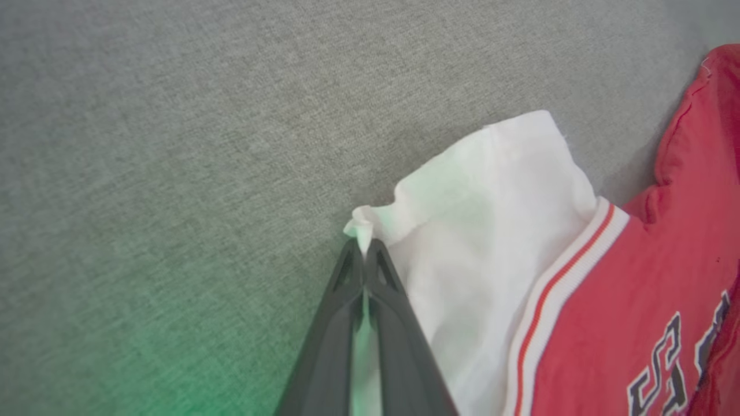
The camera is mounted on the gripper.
**Pick the farther one: the grey worktop near 173,145 or the surface at 541,62.**
the surface at 541,62

**Compute the depth of the surface at 91,97 in camera coordinates.**
9.4 centimetres

**The surface at 463,24 — depth?**
15.1 centimetres

**Now find how far the grey worktop near 173,145 is from the surface at 138,368.**
7.2 centimetres

